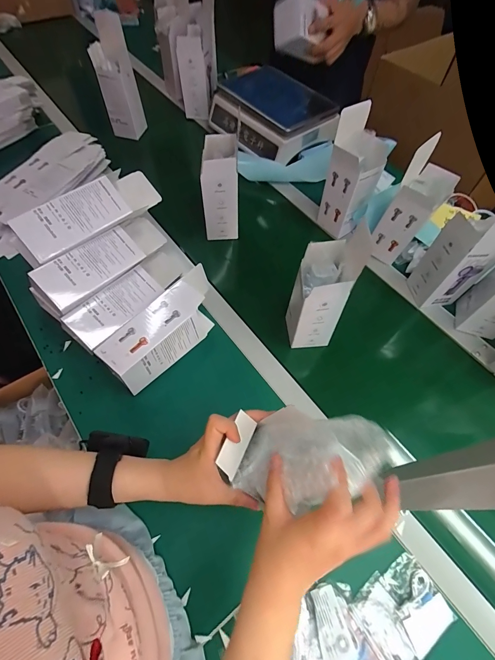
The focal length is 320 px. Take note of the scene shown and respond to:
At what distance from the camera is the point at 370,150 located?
61.8 centimetres

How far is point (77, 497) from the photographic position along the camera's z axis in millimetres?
340

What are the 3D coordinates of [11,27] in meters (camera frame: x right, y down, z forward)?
(-0.833, -1.070, 1.134)

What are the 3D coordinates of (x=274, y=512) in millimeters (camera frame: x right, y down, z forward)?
(23, 152, 268)

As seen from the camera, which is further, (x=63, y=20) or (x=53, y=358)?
(x=63, y=20)

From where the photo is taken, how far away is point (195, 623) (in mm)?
405

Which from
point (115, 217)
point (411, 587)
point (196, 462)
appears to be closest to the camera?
point (196, 462)

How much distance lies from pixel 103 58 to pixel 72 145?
8.41 inches

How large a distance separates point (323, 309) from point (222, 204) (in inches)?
12.32

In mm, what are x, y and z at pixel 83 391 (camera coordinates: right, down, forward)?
(-282, 105, 551)

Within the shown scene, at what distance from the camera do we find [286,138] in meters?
0.773

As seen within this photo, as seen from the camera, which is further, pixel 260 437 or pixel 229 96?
pixel 229 96

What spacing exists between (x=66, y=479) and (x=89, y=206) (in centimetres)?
38.7

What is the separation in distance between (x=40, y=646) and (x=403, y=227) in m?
0.700

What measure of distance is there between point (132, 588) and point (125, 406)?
29.0 centimetres

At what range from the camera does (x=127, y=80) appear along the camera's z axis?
791 millimetres

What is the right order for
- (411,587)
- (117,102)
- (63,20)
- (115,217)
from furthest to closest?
(63,20) > (117,102) > (115,217) > (411,587)

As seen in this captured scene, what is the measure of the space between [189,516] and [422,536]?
0.339 metres

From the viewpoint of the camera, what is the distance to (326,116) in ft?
2.646

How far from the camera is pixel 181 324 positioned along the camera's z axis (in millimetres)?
537

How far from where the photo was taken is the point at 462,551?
47.4 centimetres

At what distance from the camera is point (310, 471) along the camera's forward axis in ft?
0.781

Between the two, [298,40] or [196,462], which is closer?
[196,462]
